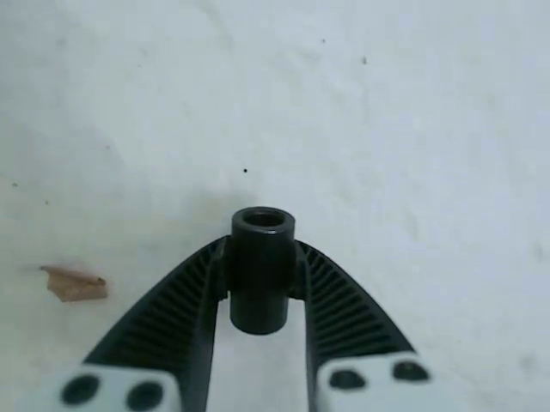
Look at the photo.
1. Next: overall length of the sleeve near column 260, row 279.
About 4.1 centimetres.
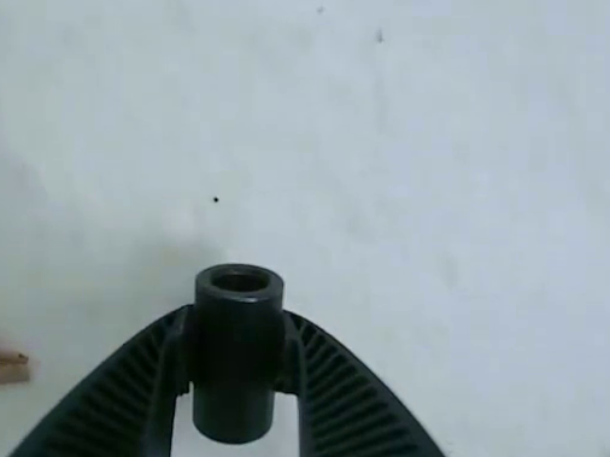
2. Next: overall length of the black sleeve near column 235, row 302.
About 4.3 centimetres.
